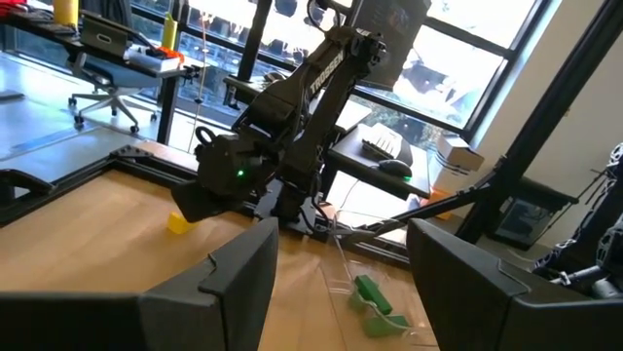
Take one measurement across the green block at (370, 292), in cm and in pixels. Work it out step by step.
Real span ≈ 7.8 cm
Opposite edges: (355, 277), (390, 312)
Span in pixels = √((390 - 355)² + (312 - 277)²) = 49 px
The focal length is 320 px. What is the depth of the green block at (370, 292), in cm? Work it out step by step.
Depth = focal length · real span / span in pixels = 320 · 7.8 / 49 = 50.9 cm
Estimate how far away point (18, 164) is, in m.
1.87
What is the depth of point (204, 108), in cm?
323.0
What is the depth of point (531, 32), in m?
2.80
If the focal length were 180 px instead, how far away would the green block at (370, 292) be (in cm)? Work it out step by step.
Depth = focal length · real span / span in pixels = 180 · 7.8 / 49 = 28.7 cm
